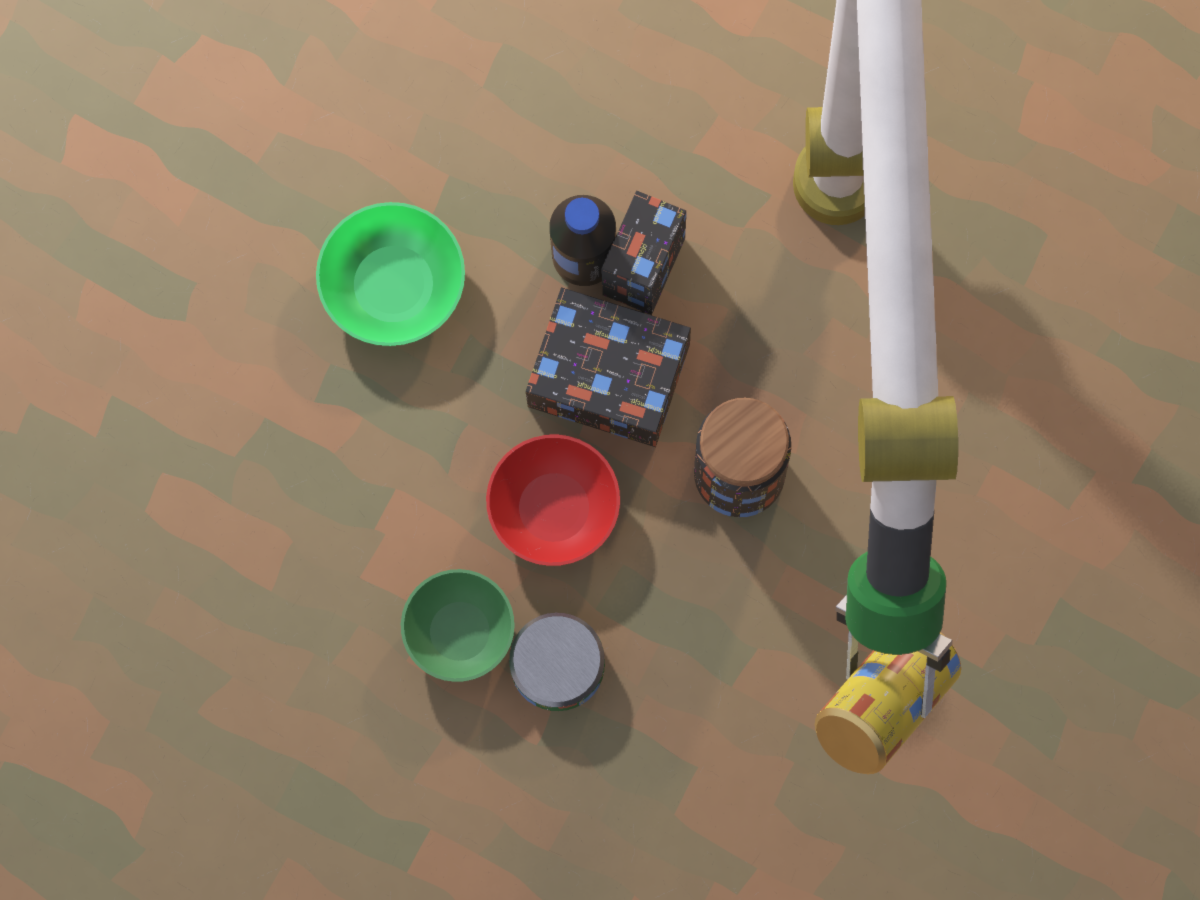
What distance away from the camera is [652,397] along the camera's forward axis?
273.1 cm

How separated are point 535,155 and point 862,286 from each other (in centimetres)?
32.9

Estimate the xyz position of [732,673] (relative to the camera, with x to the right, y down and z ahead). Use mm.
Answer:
(119, 201, 2737)

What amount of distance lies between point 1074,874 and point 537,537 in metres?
0.565

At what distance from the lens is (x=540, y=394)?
2733mm

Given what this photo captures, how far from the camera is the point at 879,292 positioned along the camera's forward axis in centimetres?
222.1

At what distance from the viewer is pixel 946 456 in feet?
7.204

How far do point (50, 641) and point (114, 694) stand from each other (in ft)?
0.252

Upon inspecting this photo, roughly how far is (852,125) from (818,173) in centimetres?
9.0

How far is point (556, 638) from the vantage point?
2.711 meters

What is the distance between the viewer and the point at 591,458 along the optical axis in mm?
2754

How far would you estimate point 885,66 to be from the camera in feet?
7.323

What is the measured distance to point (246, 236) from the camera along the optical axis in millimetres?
2833

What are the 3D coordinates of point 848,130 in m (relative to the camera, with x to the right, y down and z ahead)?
(0.215, -0.277, 2.635)

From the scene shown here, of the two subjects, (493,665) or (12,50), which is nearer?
(493,665)
